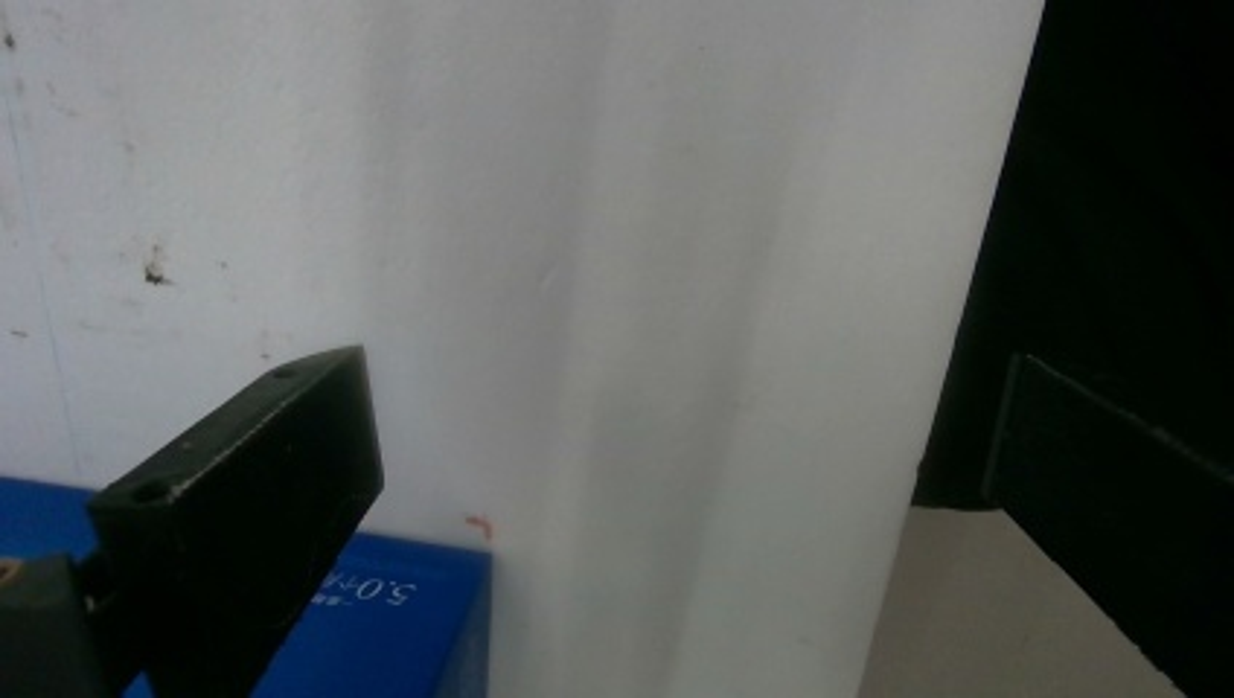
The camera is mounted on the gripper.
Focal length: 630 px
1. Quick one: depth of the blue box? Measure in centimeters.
19.2 cm
